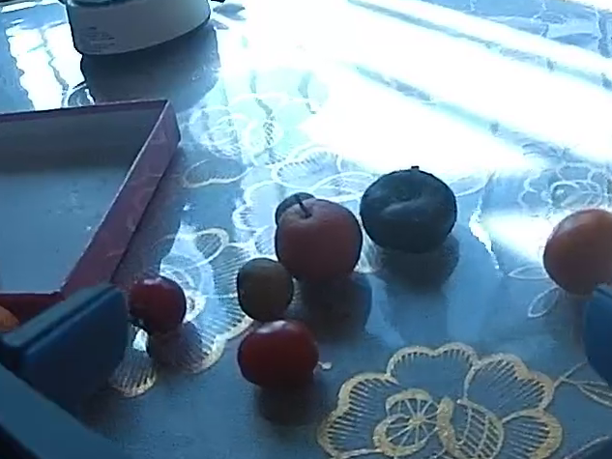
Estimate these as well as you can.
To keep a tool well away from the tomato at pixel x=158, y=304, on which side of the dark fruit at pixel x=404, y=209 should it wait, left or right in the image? right
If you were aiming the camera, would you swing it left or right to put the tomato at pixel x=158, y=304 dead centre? left
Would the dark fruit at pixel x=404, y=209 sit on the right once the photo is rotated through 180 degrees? no
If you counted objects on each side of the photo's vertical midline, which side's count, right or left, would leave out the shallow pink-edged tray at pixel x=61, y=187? right
